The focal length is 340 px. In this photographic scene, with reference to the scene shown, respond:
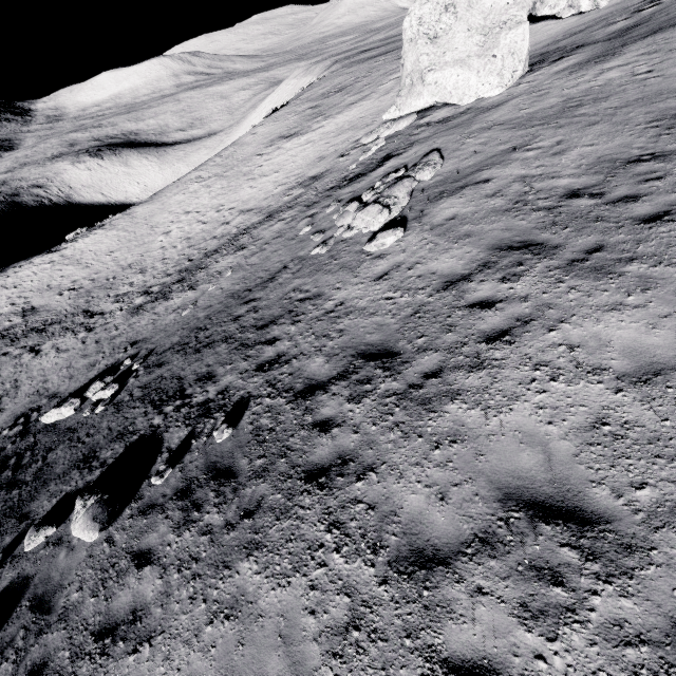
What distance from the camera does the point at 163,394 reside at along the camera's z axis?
440 inches

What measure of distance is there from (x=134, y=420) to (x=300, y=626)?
8.83m

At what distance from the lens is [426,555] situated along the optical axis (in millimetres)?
4352

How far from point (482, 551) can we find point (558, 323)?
3982 millimetres

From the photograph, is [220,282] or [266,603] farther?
[220,282]

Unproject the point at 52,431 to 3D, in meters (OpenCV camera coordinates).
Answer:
(-11.43, 3.74, 13.52)

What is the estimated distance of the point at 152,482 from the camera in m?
7.69

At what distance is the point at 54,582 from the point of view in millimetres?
6922

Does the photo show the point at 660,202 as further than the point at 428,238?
No

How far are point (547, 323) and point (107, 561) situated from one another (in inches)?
376

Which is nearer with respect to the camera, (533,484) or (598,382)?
(533,484)

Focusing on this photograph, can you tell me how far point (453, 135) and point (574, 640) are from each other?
16808mm

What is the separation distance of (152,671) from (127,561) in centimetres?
226

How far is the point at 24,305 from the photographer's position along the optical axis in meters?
32.3

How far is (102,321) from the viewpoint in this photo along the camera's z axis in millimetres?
23891

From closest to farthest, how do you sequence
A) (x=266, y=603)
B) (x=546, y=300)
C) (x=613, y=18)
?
(x=266, y=603)
(x=546, y=300)
(x=613, y=18)

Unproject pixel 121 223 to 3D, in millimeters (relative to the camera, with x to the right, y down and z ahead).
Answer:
(-25263, -13404, 39531)

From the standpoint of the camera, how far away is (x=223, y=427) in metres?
7.96

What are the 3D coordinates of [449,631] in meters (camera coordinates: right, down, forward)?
(1.24, 3.25, 3.75)

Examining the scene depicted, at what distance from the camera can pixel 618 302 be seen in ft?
18.7

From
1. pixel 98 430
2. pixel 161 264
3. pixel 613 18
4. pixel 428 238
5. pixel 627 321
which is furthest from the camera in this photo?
pixel 161 264

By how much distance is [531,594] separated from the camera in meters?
3.68

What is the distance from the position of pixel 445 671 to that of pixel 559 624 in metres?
1.27
